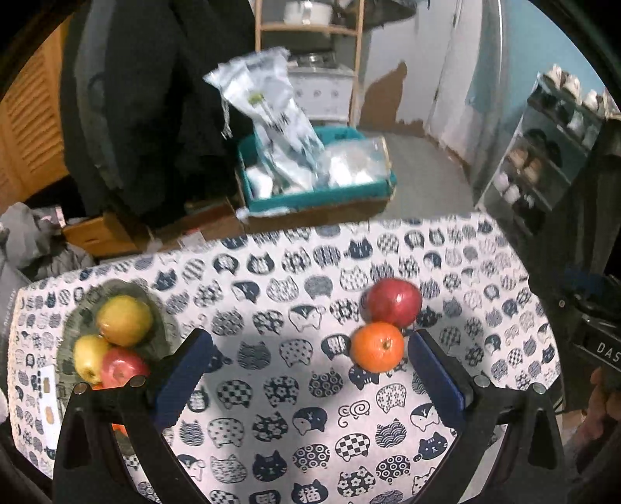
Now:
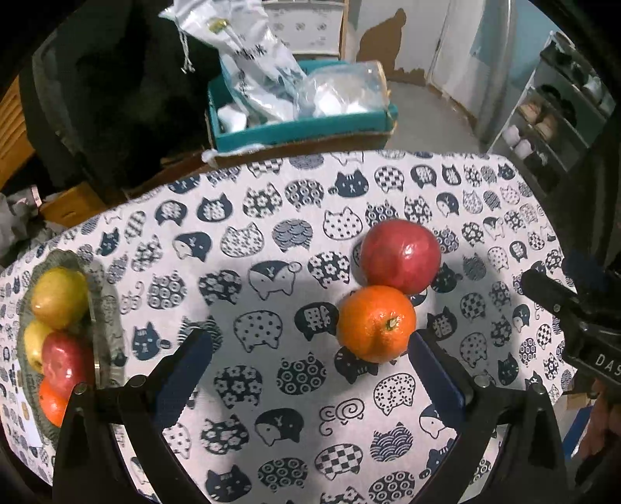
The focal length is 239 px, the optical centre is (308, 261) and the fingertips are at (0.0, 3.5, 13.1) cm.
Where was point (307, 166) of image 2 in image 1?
[329, 234]
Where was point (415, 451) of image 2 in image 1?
[409, 440]
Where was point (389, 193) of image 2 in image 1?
[388, 255]
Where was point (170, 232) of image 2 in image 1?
[228, 279]
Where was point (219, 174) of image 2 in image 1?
[263, 237]
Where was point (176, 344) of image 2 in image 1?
[236, 361]
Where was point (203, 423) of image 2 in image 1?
[255, 417]
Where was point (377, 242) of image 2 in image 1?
[377, 293]
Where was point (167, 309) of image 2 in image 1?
[229, 336]
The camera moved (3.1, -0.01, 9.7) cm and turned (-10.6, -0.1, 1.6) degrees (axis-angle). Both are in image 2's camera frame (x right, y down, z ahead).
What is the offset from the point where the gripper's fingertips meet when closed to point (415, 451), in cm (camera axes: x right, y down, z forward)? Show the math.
Match in image 1: (409, 440)
Lens distortion: large, but it mostly cancels out here
With the camera's turn undone = (409, 440) rotated by (10.6, 0.1, -1.6) degrees = (403, 376)
Parallax in y = 376 - 451 = -75 px
Pixels from centre = 376 - 261 = 115 px
Depth = (focal length · move down - pixels from centre · move ahead) / parallax = (239 · (-0.01) - 115 · 9.7) / (-75) = (-2.39 - 1115.5) / (-75) = -1117.89 / (-75) = 14.9 cm
Right of the camera ≈ 9.8 cm
Down from the camera ≈ 17.4 cm
From the fingertips = (right, down, depth) - fingertips = (9.8, 17.4, 14.9) - (0.0, 3.5, 13.1) = (9.8, 13.9, 1.8) cm
Between the fingers? no
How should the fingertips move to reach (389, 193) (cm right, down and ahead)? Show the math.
Match in image 1: (388, 255)
Lens distortion: too large to triangulate
Depth by eye ≈ 26.3 cm
Right of the camera ≈ 9.6 cm
Down from the camera ≈ -8.1 cm
From the fingertips = (right, down, depth) - fingertips = (9.6, -8.1, 26.3) - (0.0, 3.5, 13.1) = (9.6, -11.6, 13.2) cm
Between the fingers? no
